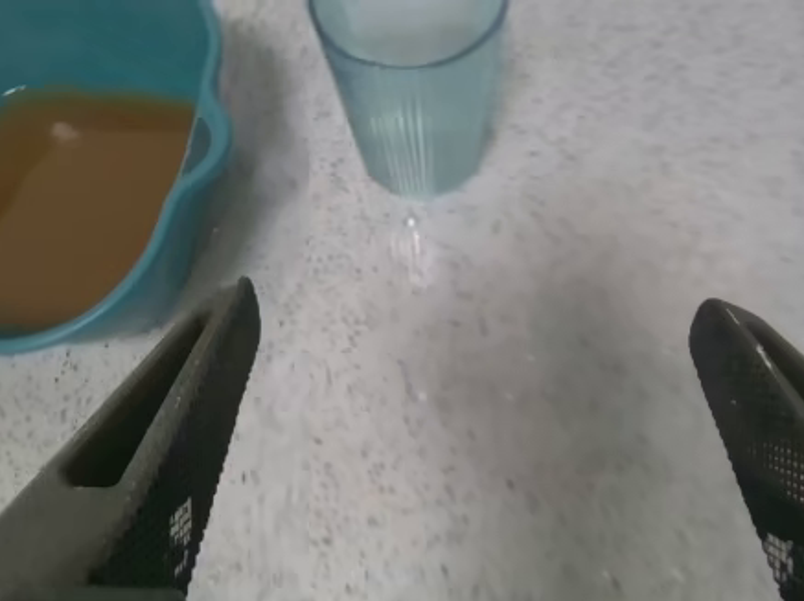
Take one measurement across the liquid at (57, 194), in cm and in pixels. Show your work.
Real size ≈ 15.0 cm
Endpoints: (1, 325), (100, 95)
Size in pixels = √((100 − 1)² + (325 − 95)²) = 250 px
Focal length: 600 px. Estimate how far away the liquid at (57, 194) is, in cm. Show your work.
Depth = focal length × real size / size in pixels = 600 × 15.0 / 250 = 36.0 cm
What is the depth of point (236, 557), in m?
0.28
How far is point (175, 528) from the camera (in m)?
0.08
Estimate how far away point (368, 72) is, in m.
0.24
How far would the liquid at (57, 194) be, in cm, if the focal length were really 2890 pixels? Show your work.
Depth = focal length × real size / size in pixels = 2890 × 15.0 / 250 = 173.4 cm
